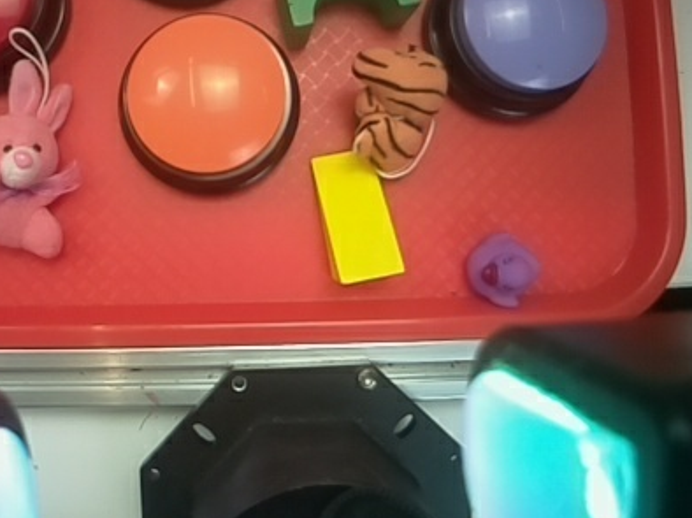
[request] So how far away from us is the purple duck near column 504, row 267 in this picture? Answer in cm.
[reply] 29.3 centimeters
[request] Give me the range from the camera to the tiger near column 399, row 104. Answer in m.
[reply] 0.263 meters
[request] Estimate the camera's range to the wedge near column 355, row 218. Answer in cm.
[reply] 28.1 centimeters
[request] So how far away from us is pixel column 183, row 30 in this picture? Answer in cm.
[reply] 24.7 centimeters
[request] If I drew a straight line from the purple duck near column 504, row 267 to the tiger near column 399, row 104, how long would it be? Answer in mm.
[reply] 95 millimeters
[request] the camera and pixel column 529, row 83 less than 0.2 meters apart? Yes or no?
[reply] no
